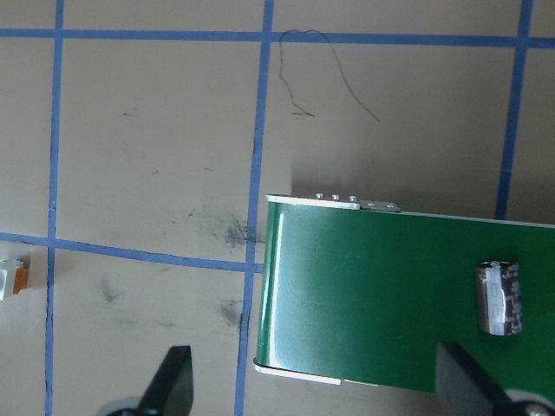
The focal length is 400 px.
Question: How far forward is the capacitor located at (498, 285), measured from the fingertips along where the gripper points? Roughly is fine. Answer in a sentence.
Answer: Only counting the approach direction, the capacitor located at (498, 285) is forward of the fingertip plane by 154 millimeters.

Question: Align with the capacitor located at (498, 285): left or right? Answer in a sentence.
Answer: To grasp the capacitor located at (498, 285), the jaws have to slide right.

